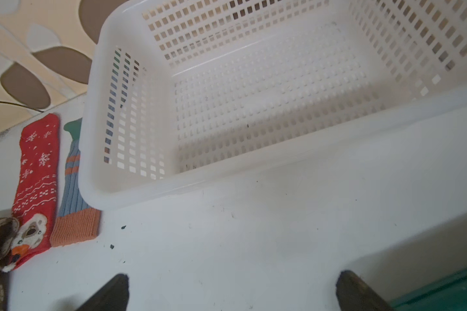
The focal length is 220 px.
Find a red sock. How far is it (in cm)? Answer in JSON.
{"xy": [35, 197], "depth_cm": 34.1}
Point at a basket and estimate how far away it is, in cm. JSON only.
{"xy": [247, 68], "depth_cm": 33.1}
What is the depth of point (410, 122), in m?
0.14
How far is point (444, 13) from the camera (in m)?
0.19
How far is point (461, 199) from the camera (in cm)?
19.7
